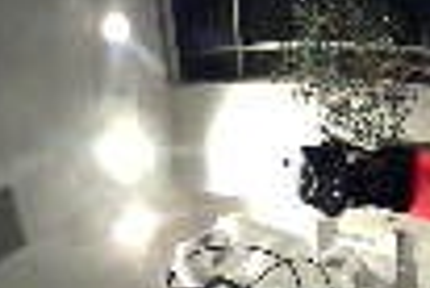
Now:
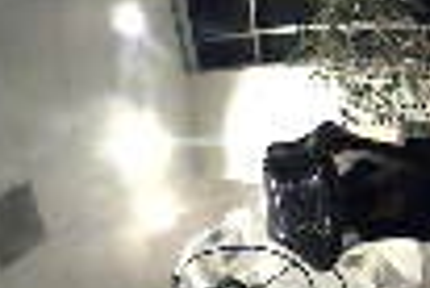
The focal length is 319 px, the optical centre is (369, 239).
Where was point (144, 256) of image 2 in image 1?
[126, 261]
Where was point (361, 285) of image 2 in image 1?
[342, 283]
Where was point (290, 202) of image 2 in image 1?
[313, 178]
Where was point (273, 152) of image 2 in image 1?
[303, 150]
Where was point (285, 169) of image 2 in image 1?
[312, 159]
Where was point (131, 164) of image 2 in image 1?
[116, 170]
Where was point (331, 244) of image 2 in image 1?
[335, 203]
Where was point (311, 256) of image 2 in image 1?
[322, 211]
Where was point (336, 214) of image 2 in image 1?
[339, 185]
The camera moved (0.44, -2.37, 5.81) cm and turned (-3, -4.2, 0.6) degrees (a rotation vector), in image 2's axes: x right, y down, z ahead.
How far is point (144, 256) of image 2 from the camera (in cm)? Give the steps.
In image 1: (126, 261)
Lens distortion: too large to triangulate
Depth ≈ 299.3 cm
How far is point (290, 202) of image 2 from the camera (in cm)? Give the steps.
In image 1: (313, 178)
Lens distortion: small
Without the rotation = (313, 178) rotated by (3, 4.2, -0.6) degrees = (336, 162)
Disparity in x = 336 - 290 = 46 px
Pixels from centre = 336 - 369 = -33 px
Depth = (focal length × move right - pixels from centre × move ahead) / disparity = (319 × 0.44 - (-33) × 5.81) / 46 = (140.36 - (-191.73)) / 46 = 332.09 / 46 = 7.2 cm
